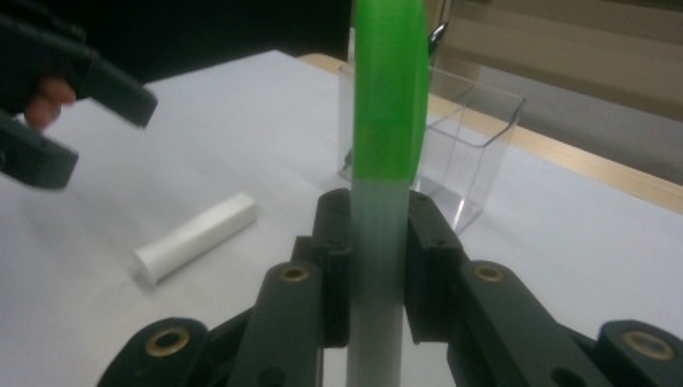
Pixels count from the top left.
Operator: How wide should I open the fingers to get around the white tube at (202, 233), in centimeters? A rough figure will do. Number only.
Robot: 2
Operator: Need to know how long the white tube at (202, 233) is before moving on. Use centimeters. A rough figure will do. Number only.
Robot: 9
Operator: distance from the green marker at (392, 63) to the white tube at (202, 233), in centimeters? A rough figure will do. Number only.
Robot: 21
